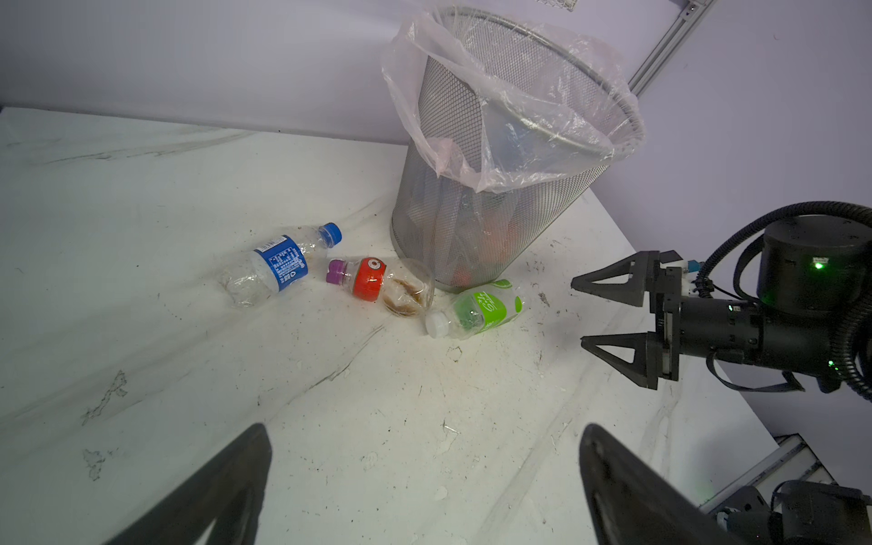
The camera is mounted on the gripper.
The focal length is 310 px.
quick one: does the green bottle have to move left or right to line up with the gripper?
(A) left
(B) right
Answer: A
Looking at this image, is the gripper to the left of the white cap at <437, 322>?
(A) Yes
(B) No
Answer: A
